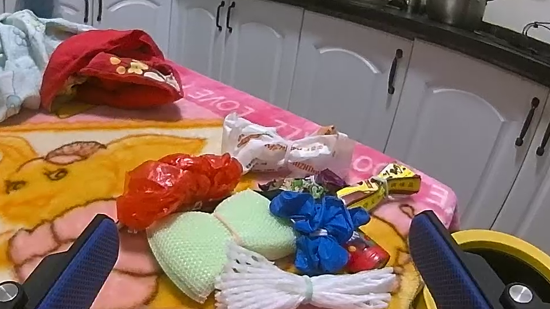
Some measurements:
Operator: Trimming one side off the image so that the red plastic bag at column 178, row 182 is cut out, which side goes, the right or left? Return JSON.
Robot: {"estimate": "left"}
Operator: A person stands in front of the camera, facing it. Which of their hands, right or left, is farther from the red cloth at column 102, row 68? Return JSON.
Robot: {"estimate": "left"}
Operator: If the red plastic bag at column 178, row 182 had to be moved to sit on the centre marker, should it go left or right? Return JSON.
Robot: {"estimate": "right"}
